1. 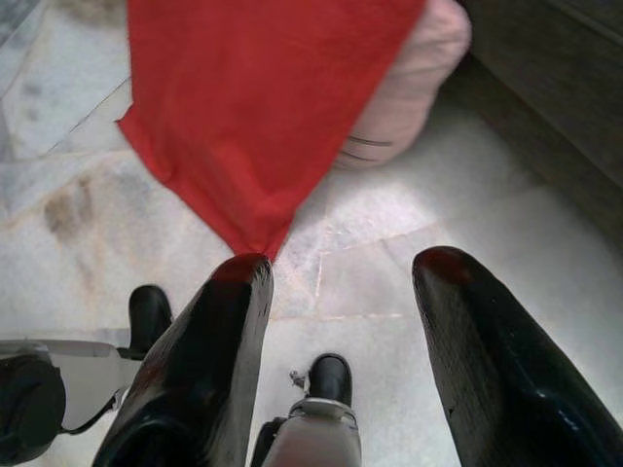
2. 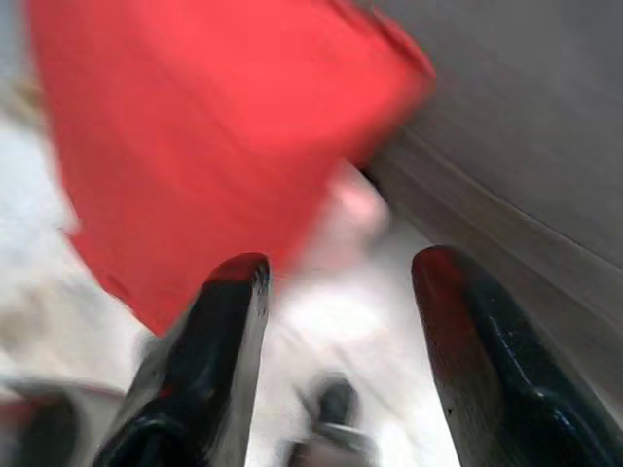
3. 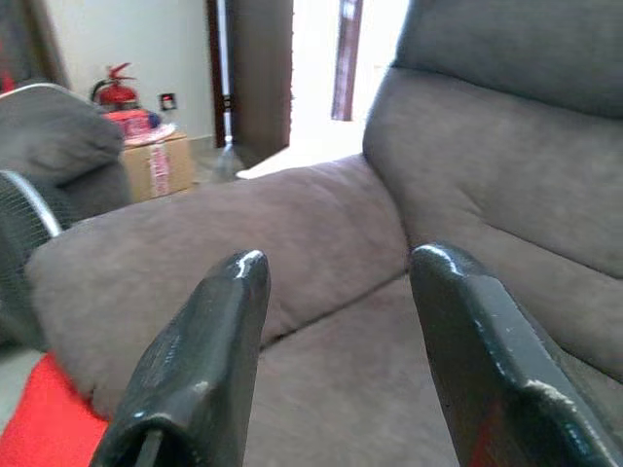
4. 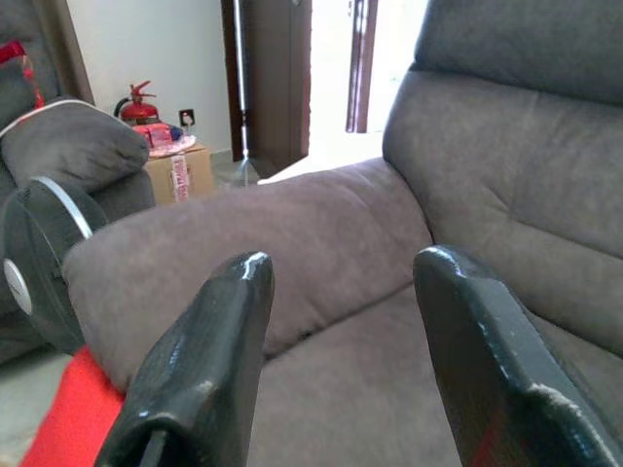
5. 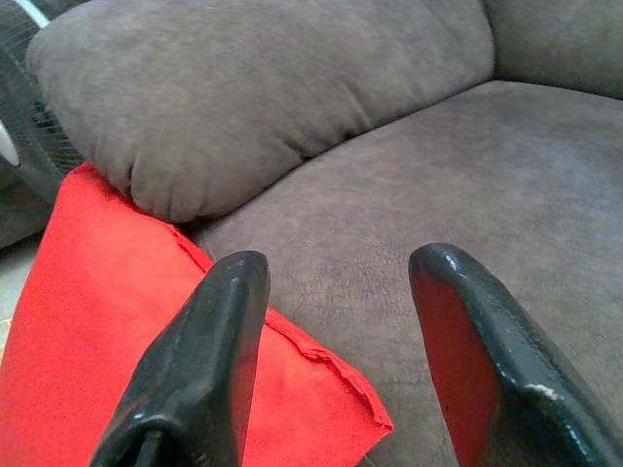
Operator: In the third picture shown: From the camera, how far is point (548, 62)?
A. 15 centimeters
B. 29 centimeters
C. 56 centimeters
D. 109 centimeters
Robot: C
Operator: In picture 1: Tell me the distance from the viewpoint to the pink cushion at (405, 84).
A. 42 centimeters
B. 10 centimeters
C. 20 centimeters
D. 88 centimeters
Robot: A
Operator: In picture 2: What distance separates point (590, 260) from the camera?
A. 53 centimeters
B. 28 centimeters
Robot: B
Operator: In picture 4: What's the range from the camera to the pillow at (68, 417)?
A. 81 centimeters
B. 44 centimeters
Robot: B
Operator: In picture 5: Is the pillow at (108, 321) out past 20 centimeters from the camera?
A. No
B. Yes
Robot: B
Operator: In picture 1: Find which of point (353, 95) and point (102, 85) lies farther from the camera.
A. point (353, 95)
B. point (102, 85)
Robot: B
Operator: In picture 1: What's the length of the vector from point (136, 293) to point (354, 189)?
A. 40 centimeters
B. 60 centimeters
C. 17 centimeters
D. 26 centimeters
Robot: A
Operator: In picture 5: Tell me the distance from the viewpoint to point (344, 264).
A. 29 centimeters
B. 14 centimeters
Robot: A
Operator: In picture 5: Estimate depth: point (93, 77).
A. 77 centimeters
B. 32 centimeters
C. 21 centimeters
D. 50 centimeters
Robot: B
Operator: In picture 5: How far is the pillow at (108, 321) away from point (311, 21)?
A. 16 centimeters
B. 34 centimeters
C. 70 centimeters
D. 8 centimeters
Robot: B
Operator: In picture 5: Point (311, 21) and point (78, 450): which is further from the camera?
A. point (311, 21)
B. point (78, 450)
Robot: A
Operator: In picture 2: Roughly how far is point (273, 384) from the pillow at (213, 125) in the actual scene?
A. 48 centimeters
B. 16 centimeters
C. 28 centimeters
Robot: A
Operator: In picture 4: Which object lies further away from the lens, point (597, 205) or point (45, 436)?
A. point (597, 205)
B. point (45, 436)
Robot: A
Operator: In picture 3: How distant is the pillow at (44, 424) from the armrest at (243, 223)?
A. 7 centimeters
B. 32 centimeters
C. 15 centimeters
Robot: B
